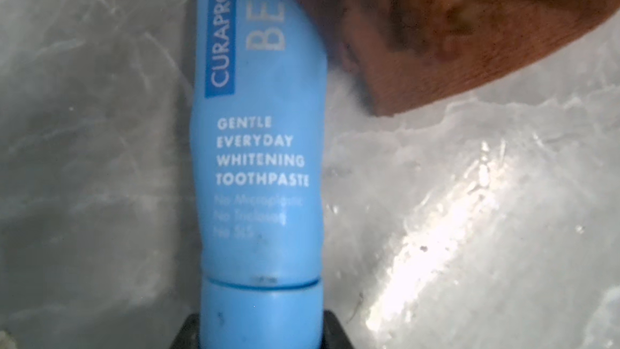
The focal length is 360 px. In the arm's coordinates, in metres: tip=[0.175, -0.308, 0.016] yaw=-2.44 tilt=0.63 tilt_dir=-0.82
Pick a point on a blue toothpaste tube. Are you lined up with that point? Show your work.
Blue toothpaste tube: pixel (259, 136)
Spot straight below the gripper: (269, 328)
Offset right in the picture ≈ -0.002 m
Offset up in the picture ≈ 0.045 m
Picture right, in the arm's axes = (cos(yaw), sin(yaw)) = (cos(-2.44), sin(-2.44)) = (-0.764, -0.645)
Picture up, in the arm's axes = (-sin(yaw), cos(yaw)) = (0.645, -0.764)
Move = offset right × picture right + offset up × picture up = -0.002 × (-0.764, -0.645) + 0.045 × (0.645, -0.764) = (0.031, -0.033) m
Goal = tip + move = (0.175, -0.308) + (0.031, -0.033) = (0.206, -0.341) m
Distance to move = √(0.031² + (-0.033)²) = 0.045 m
Lined up (within 0.02 m)? 0.045 ≥ 0.02, so no
